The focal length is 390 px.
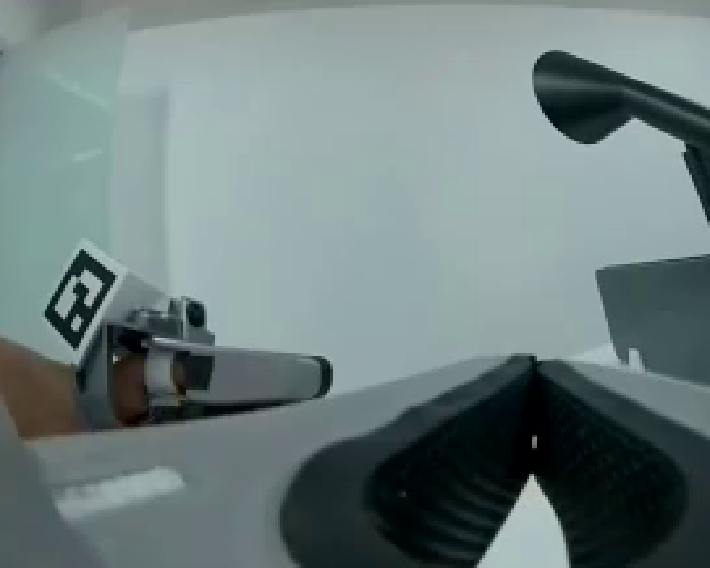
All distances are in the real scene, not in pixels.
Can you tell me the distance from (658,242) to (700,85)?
1.144m

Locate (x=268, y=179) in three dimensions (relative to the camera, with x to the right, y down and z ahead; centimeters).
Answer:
(-38.9, -43.5, 178.8)

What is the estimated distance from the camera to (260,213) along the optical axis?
5.869ft

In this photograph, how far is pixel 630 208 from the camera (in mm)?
1606

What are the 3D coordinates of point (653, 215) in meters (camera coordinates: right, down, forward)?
(1.467, -0.276, 1.591)

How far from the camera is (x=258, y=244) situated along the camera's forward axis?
1.788 metres

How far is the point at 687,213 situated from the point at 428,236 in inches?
55.55

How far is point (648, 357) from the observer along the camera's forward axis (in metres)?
0.723

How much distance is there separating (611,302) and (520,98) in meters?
1.306

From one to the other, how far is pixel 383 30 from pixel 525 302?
1497 mm

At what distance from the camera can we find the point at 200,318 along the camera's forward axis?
0.330 metres

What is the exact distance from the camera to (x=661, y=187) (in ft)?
5.194

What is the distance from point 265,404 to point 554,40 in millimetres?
2207

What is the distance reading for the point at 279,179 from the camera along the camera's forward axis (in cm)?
178.4

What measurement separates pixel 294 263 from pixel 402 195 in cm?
53.4

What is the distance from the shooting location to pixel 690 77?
1.551 m

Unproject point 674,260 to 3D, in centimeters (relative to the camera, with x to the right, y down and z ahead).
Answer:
(54.7, -1.0, 55.1)

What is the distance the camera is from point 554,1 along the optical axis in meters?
1.838
